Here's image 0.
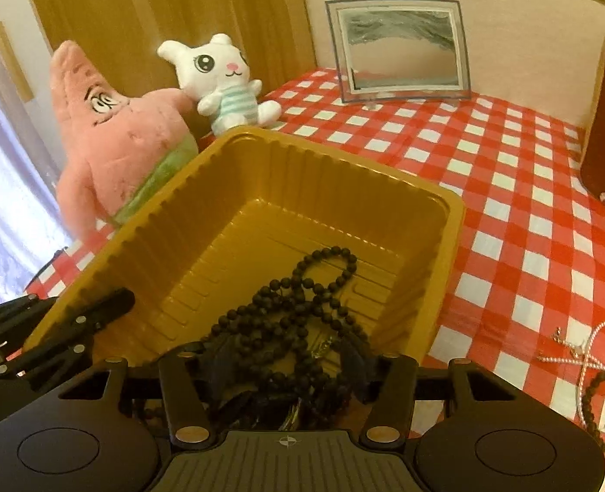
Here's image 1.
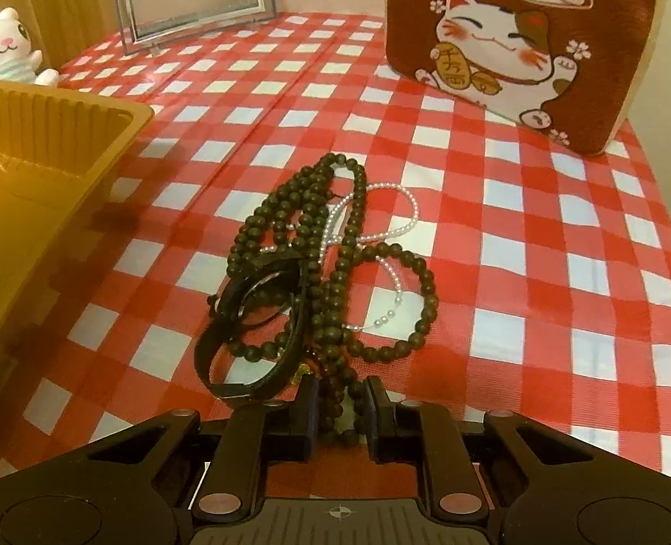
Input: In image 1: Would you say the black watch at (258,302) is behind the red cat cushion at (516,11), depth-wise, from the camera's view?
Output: No.
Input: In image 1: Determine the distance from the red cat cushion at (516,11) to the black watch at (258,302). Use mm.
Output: 281 mm or so.
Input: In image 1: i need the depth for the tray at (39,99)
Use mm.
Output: Around 235 mm.
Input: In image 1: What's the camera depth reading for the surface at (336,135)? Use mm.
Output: The surface at (336,135) sits about 297 mm away.
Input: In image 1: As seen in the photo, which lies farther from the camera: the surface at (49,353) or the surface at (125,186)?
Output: The surface at (125,186) is farther.
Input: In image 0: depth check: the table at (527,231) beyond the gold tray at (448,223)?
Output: Yes.
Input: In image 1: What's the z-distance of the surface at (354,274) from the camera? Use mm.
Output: 215 mm or so.
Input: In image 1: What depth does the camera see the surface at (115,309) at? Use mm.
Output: 209 mm, roughly.
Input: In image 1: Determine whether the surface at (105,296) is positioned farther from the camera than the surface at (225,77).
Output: No.
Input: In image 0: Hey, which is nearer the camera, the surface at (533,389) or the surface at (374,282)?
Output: It's the surface at (533,389).
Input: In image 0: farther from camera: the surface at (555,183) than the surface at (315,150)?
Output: Yes.
